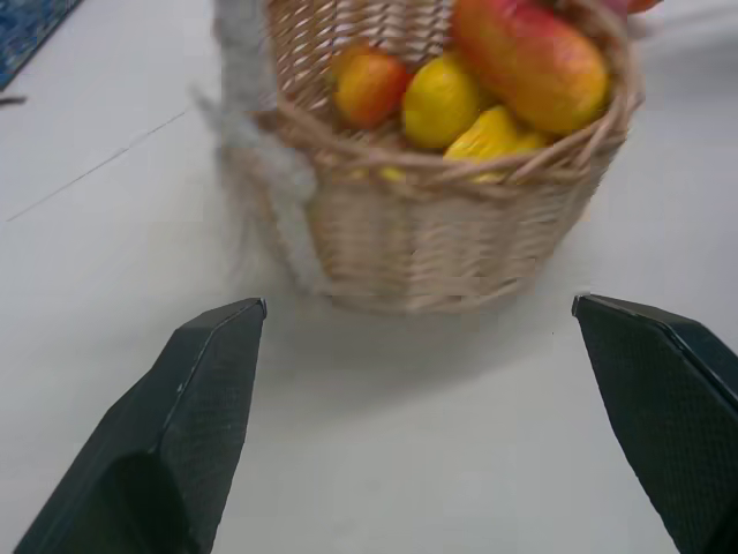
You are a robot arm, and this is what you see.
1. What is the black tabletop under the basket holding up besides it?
The surface is white, not black.
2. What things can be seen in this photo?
A wicker basket of red and yellow fruit with greyish-white material on its side, a white surface, part of a blue patterned object, and two dark gripper fingers.
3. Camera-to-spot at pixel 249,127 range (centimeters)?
18.1
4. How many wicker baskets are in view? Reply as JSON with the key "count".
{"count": 1}
